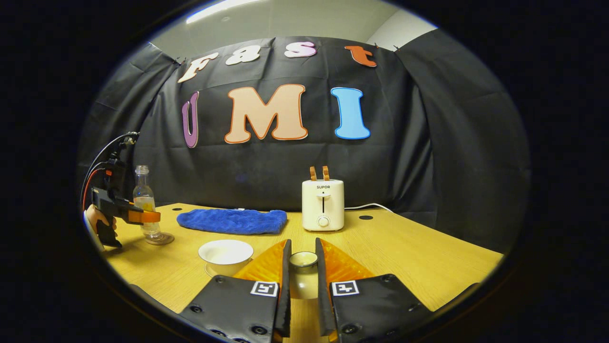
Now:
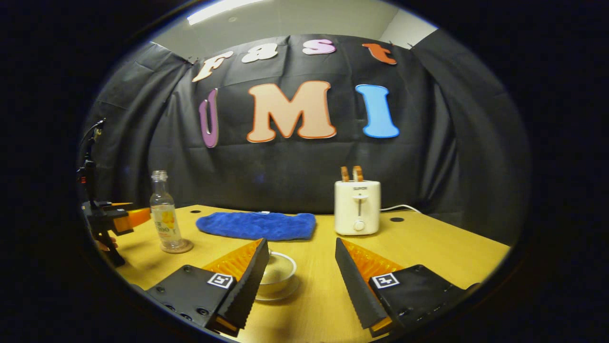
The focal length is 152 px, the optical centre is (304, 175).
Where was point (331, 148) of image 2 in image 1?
[303, 149]
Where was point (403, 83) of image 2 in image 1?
[380, 85]
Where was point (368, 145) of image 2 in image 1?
[339, 146]
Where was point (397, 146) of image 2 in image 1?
[369, 147]
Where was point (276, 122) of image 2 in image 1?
[251, 124]
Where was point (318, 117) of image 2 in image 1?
[291, 119]
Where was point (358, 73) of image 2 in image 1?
[334, 76]
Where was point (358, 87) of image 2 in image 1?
[333, 90]
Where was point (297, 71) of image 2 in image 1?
[275, 74]
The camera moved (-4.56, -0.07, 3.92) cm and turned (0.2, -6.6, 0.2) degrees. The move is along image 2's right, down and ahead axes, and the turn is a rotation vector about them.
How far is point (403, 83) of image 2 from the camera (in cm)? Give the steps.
Match in image 1: (380, 85)
Lens distortion: too large to triangulate
Estimated depth ≈ 57.1 cm
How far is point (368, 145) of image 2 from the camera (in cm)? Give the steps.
Match in image 1: (339, 146)
Lens distortion: too large to triangulate
Estimated depth ≈ 62.4 cm
